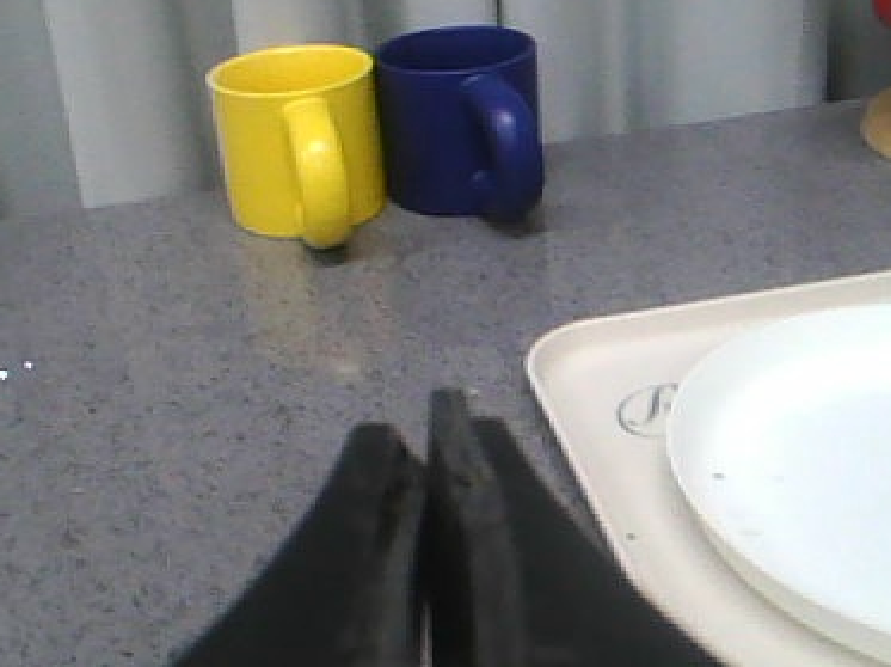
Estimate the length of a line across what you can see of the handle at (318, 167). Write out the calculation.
Actual span ≈ 7.5 cm
Edge pixels: (307, 98), (331, 247)
Span in the image = √((331 − 307)² + (247 − 98)²) = 151 px
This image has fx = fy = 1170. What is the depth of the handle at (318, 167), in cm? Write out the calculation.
Distance from the camera = focal length × actual span ÷ span in the image = 1170 × 7.5 ÷ 151 = 58.1 cm
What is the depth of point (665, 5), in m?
0.702
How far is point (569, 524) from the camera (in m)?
0.094
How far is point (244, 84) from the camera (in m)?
0.646
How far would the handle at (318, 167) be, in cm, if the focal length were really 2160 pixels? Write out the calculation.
Distance from the camera = focal length × actual span ÷ span in the image = 2160 × 7.5 ÷ 151 = 107.3 cm
